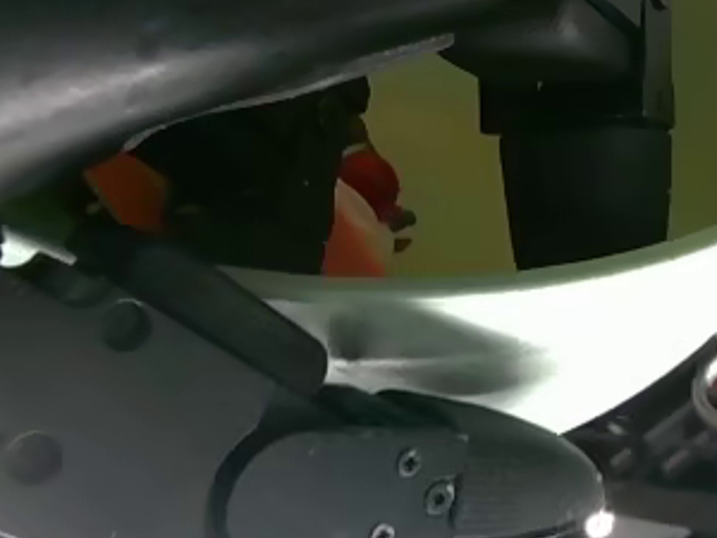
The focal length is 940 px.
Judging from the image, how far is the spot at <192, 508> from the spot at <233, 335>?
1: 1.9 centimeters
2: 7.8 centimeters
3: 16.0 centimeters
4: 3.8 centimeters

1

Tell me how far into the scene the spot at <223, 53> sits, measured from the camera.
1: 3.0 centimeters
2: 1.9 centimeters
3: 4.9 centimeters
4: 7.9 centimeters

4

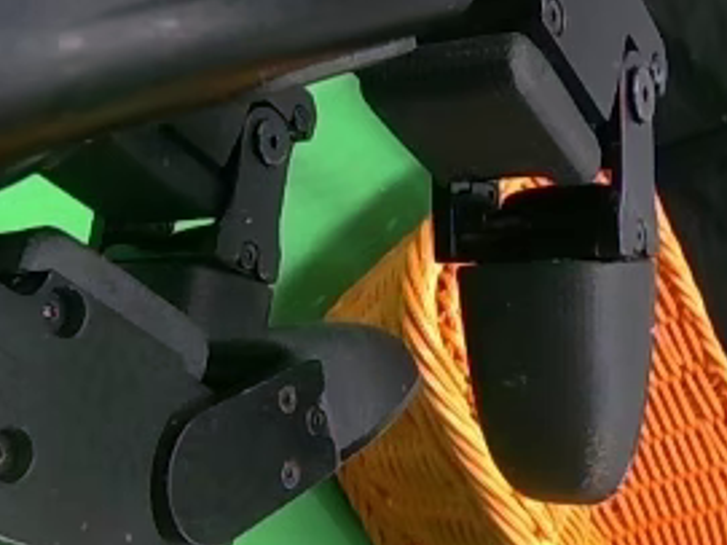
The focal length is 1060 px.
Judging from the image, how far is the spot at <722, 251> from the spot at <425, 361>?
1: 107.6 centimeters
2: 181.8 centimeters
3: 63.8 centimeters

3

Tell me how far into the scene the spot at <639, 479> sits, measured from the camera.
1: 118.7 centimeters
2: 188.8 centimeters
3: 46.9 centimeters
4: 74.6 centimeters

3

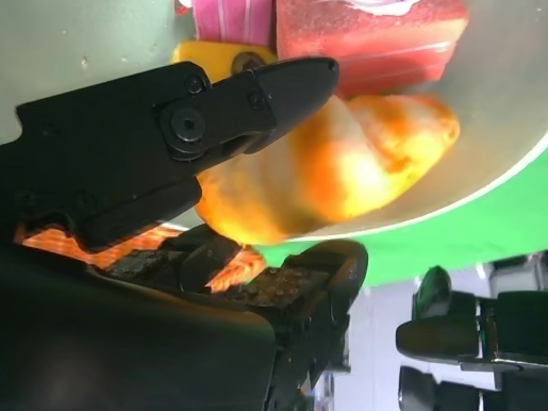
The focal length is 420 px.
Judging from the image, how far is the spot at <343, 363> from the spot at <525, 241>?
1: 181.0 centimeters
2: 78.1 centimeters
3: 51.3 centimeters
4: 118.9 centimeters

2

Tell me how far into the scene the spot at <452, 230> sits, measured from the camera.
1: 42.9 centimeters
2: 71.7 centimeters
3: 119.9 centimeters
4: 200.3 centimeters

1

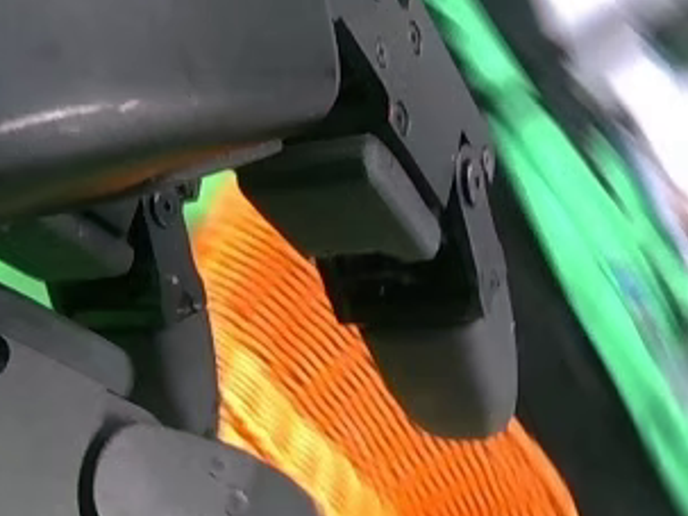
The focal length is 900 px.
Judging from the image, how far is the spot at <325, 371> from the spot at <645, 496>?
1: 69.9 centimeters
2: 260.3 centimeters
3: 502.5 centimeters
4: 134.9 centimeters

1

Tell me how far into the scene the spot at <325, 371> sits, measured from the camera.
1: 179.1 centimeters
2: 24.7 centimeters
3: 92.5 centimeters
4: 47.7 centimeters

4

